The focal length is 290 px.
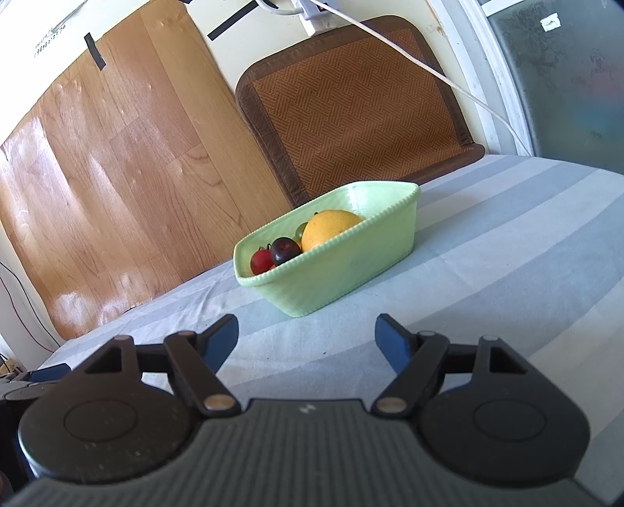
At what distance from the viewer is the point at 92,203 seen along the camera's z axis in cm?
50.5

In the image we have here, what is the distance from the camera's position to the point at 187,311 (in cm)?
37.4

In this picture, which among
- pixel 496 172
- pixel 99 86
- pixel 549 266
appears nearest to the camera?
pixel 549 266

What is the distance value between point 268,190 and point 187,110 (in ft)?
0.71

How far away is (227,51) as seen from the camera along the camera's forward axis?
0.43m

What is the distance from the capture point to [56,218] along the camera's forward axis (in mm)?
507

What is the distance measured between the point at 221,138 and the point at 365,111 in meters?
0.26

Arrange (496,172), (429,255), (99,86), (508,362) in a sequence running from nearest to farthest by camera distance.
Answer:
(508,362) < (429,255) < (496,172) < (99,86)

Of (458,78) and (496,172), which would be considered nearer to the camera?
(496,172)

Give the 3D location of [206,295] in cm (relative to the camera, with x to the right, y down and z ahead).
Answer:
(-14.4, 6.4, 40.6)

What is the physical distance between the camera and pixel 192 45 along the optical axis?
411 mm

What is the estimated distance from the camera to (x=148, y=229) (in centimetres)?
53.0

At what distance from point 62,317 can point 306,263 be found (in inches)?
31.40

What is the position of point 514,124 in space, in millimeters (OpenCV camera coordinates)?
(379, -230, 392)

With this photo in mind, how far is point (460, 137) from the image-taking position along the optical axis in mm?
485

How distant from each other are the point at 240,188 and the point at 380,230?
35.9 cm

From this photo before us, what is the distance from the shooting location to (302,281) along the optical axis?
0.21 metres

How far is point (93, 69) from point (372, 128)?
1.929 ft

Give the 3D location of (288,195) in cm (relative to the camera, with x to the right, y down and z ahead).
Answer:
(-3.0, -10.0, 51.5)

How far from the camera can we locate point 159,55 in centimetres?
41.0

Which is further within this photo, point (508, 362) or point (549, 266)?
point (549, 266)

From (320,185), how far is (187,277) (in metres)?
0.33

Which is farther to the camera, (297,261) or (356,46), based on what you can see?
(356,46)
